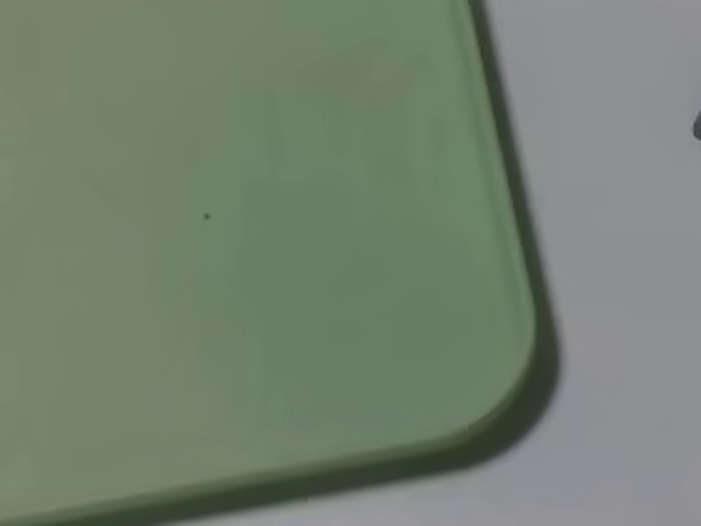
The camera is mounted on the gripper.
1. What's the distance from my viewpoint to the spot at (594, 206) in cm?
Approximately 41.4 cm
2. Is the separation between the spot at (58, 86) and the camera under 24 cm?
No
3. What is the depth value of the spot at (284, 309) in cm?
Approximately 41.0 cm
